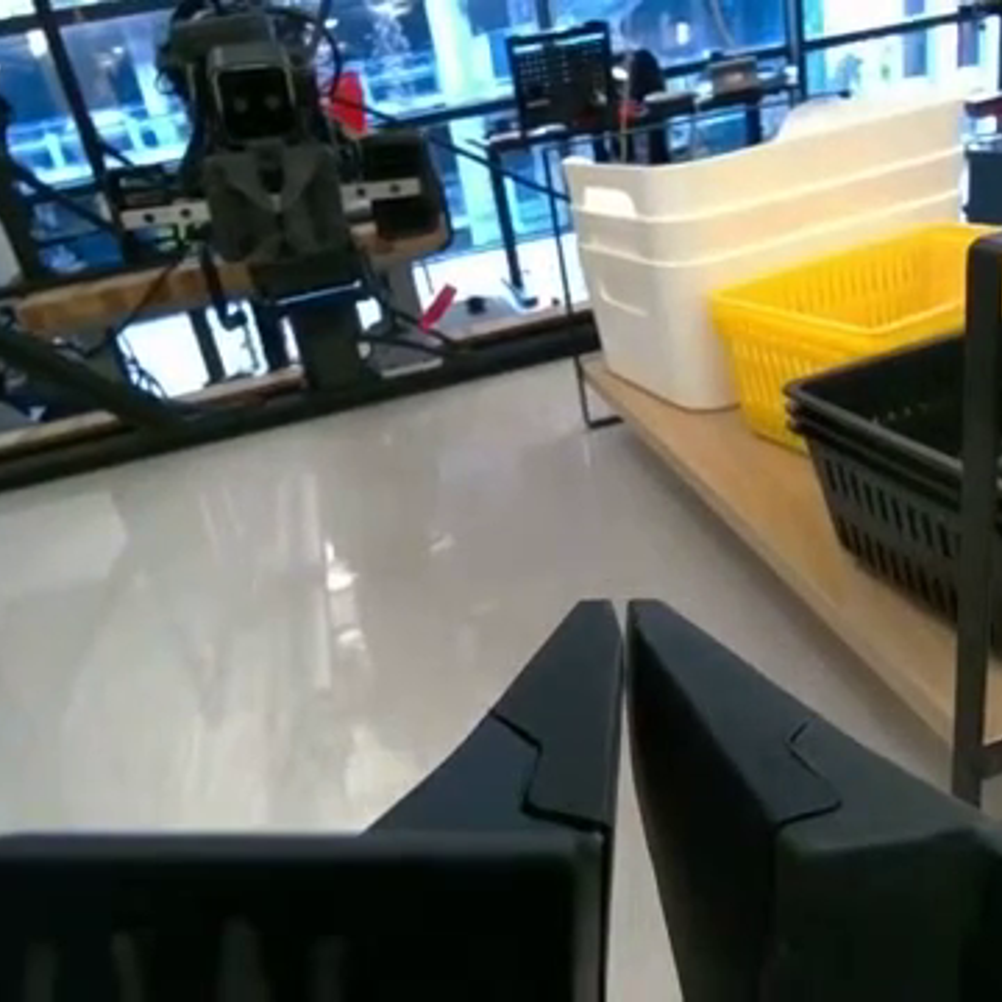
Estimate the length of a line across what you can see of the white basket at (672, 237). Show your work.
Physical size ≈ 20.7 cm
Opposite edges: (581, 233), (957, 187)
Size in pixels = √((957 − 581)² + (233 − 187)²) = 379 px
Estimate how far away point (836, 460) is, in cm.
31.0
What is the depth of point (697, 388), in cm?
46.4
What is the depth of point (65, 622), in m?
0.47
